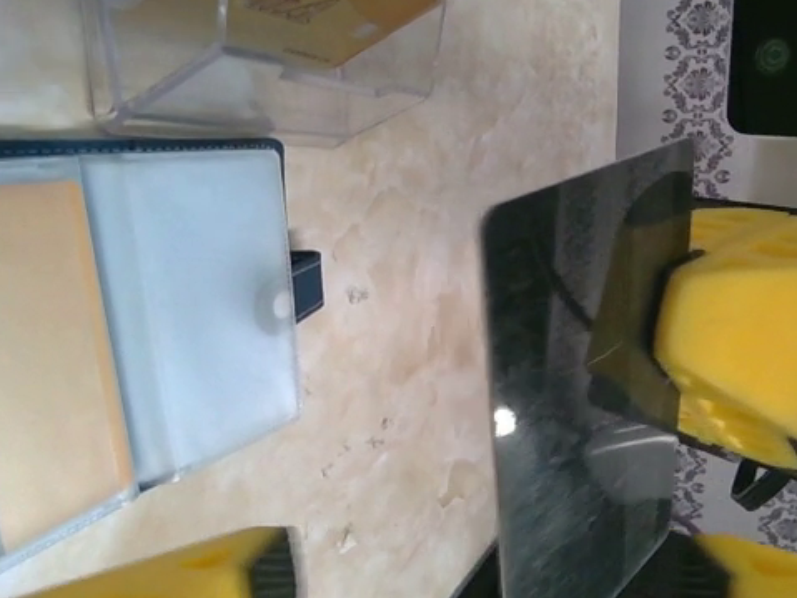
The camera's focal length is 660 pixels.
From the camera's view, which side of the dark card at pixel (578, 418) faces away from the orange card at pixel (37, 368), left or right, so a sideways reach there won't hit the orange card at pixel (37, 368)?
right
Suppose the orange card at pixel (37, 368) was the goal and the gripper had been traveling to the left as the camera sees it. Has it overshot or stopped short?
stopped short
For a time-of-flight sensor at the lens, would the dark card at pixel (578, 418) or the orange card at pixel (37, 368) return its echo earlier? Answer the orange card at pixel (37, 368) or the dark card at pixel (578, 418).
the dark card
Using a camera frame where z increases straight out from the lens, is the z value of the orange card at pixel (37, 368) larger than that of the dark card at pixel (578, 418)?
yes
